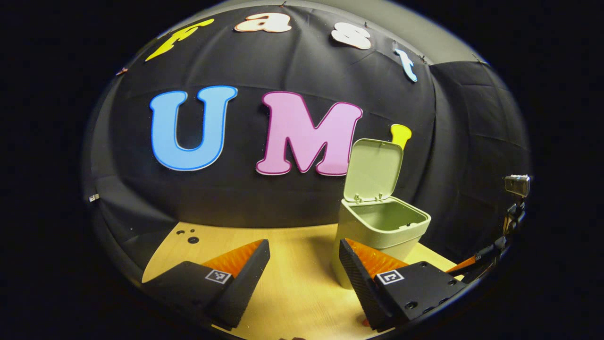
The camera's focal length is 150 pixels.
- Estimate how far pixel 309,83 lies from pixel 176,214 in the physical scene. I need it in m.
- 0.776 m
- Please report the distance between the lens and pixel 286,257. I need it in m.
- 0.454 m
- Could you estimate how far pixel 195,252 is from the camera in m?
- 0.374 m
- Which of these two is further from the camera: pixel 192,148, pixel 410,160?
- pixel 410,160
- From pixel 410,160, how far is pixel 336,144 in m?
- 0.470 m
